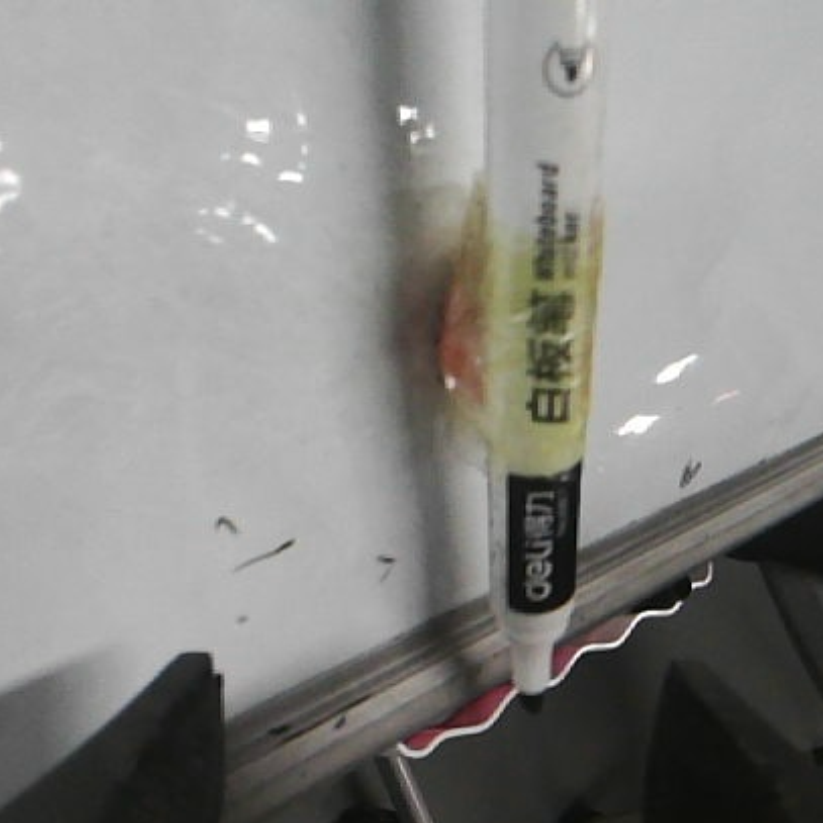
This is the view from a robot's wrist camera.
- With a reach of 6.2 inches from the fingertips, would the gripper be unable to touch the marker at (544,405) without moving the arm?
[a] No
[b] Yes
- a
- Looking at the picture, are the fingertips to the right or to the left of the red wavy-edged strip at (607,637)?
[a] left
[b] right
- a
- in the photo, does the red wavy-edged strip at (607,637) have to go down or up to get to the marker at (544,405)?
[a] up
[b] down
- a
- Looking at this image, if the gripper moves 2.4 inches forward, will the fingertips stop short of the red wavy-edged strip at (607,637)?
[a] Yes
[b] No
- a
